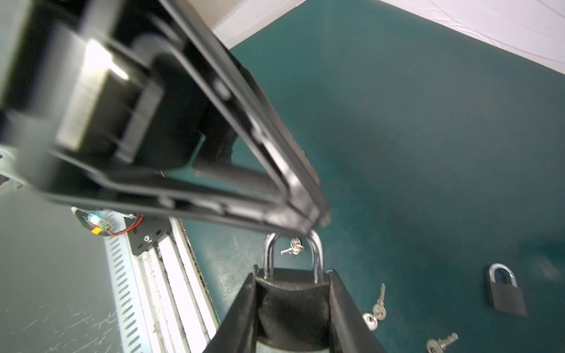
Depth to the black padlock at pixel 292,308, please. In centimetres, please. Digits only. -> 7.9
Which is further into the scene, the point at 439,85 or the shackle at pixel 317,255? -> point at 439,85
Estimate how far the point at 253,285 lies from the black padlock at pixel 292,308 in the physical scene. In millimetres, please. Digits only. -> 18
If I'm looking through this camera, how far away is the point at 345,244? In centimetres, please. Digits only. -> 30.3
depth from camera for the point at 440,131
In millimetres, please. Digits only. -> 360
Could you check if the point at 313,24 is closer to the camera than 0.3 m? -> nope
